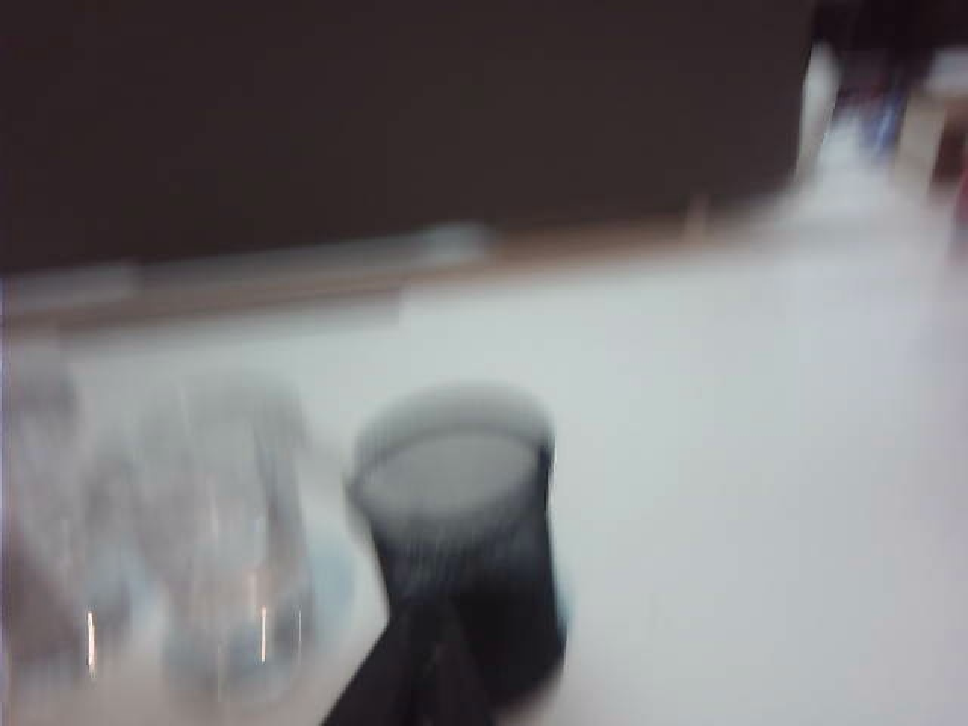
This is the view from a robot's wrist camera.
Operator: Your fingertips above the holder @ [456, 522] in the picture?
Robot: no
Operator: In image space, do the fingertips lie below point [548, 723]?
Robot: no
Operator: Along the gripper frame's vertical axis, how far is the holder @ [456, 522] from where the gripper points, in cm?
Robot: down 11.5
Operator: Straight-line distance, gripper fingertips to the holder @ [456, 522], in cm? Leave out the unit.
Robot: 17.9
